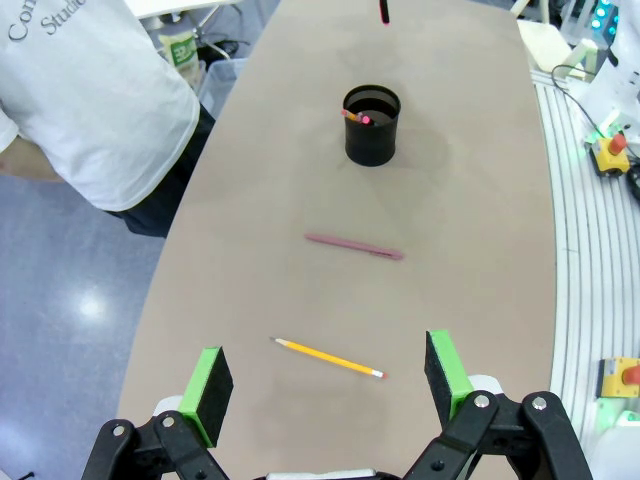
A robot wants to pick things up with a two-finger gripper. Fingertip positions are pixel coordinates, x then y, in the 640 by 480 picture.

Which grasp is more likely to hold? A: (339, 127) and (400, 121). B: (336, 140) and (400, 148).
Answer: A

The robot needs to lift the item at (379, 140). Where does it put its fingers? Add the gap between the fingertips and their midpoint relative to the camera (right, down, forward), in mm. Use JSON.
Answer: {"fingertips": [[338, 127], [400, 132]], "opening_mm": 90, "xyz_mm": [67, -170, 497]}

